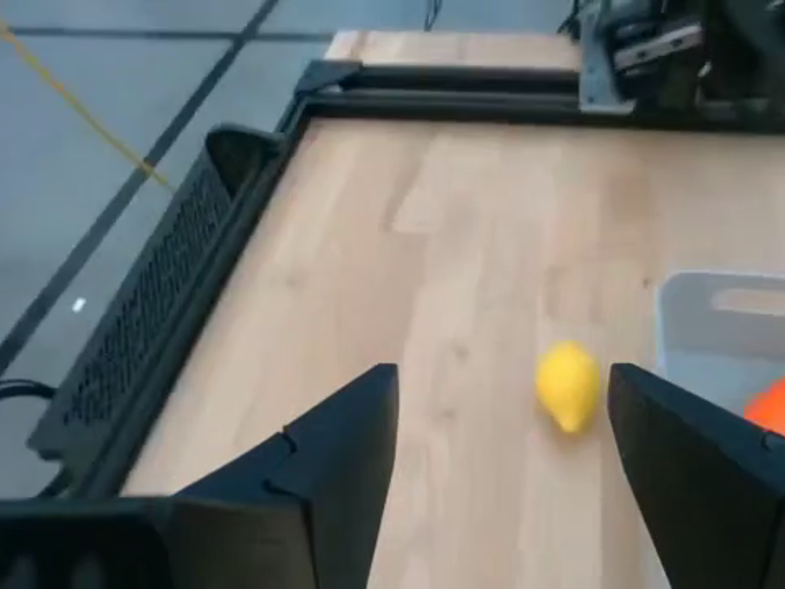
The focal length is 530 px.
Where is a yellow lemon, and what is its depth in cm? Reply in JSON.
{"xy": [566, 370], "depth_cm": 32.6}
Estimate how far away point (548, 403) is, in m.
0.33
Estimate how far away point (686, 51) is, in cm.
31.3
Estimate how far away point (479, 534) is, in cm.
31.0
